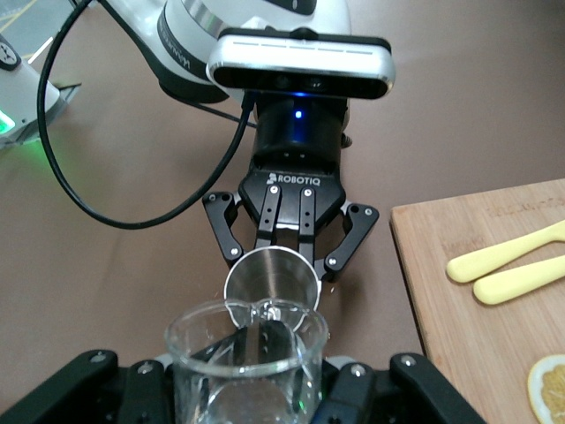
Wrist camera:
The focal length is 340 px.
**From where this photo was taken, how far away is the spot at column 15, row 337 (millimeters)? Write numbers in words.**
Three hundred eighty-one millimetres

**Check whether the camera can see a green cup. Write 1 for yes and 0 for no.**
0

